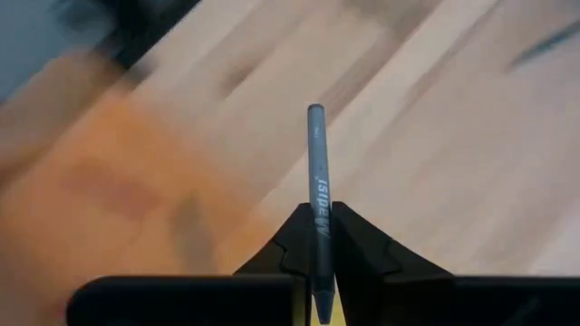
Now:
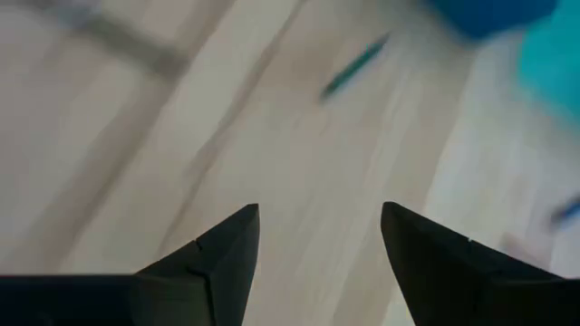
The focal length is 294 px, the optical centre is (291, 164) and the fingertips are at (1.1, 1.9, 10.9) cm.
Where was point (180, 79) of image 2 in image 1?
[411, 36]
